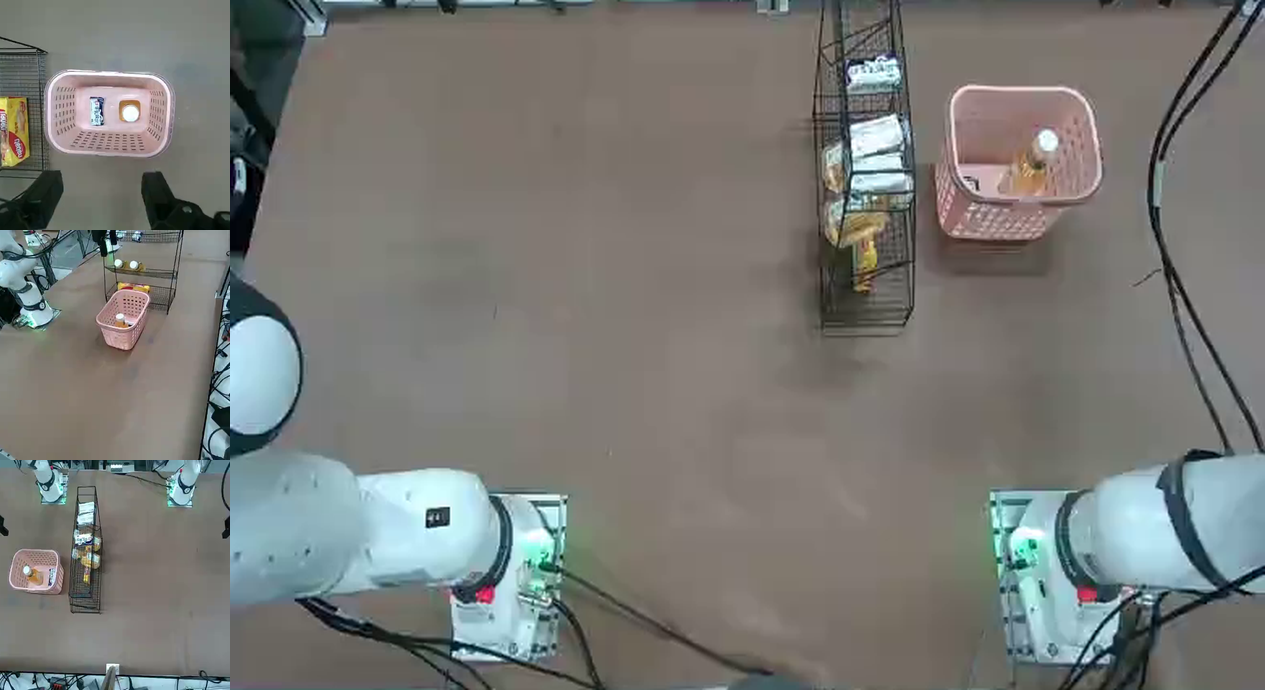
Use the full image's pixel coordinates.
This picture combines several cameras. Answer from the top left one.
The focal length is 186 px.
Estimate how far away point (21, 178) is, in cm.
64.0
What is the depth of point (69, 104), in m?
0.545
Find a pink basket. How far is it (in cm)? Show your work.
Pixel: (105, 74)
Endpoints: (44, 110), (174, 116)
Span in pixels = √((174 − 44)² + (116 − 110)²) = 130 px
True span ≈ 30.0 cm
Distance = focal length × true span ÷ span in pixels = 186 × 30.0 ÷ 130 = 42.9 cm
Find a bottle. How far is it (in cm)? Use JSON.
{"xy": [130, 112], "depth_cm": 43.1}
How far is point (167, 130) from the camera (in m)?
0.425
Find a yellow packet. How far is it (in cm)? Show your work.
Pixel: (13, 130)
Endpoints: (12, 97), (16, 164)
Span in pixels = √((16 − 12)² + (164 − 97)²) = 67 px
True span ≈ 20.3 cm
Distance = focal length × true span ÷ span in pixels = 186 × 20.3 ÷ 67 = 56.4 cm
